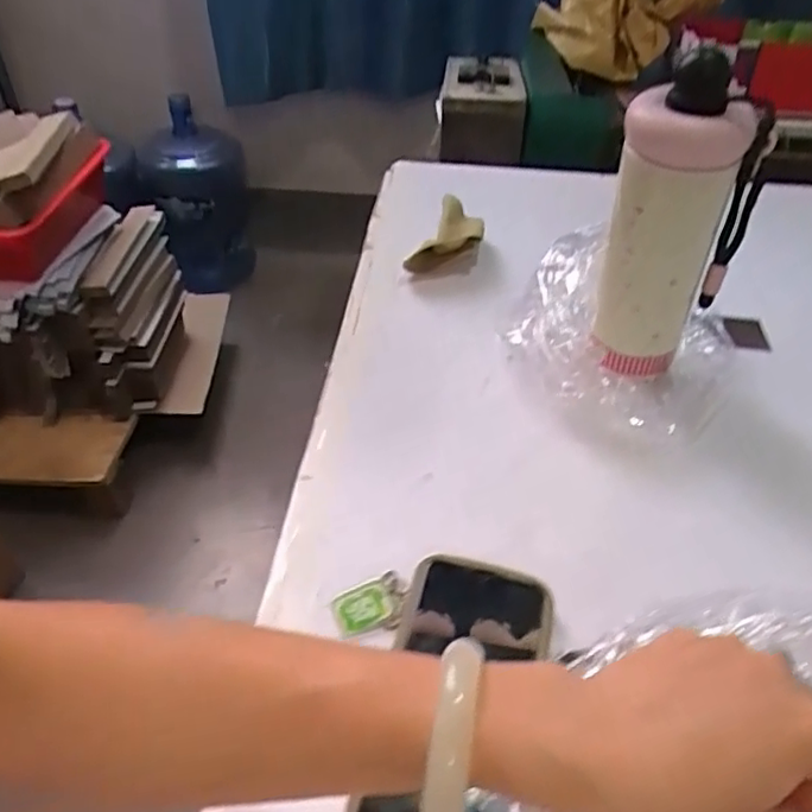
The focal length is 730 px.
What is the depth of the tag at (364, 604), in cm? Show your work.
Endpoints: (335, 619), (408, 585)
Real size ~ 4.8 cm
Apparent size = sqrt((408 - 335)**2 + (619 - 585)**2) = 81 px
Distance from the camera = focal length * real size / apparent size = 730 * 4.8 / 81 = 43.3 cm
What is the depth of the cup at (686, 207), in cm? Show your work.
Endpoints: (711, 45), (645, 377)
Real size ~ 24.1 cm
Apparent size = sqrt((711 - 645)**2 + (377 - 45)**2) = 338 px
Distance from the camera = focal length * real size / apparent size = 730 * 24.1 / 338 = 52.1 cm
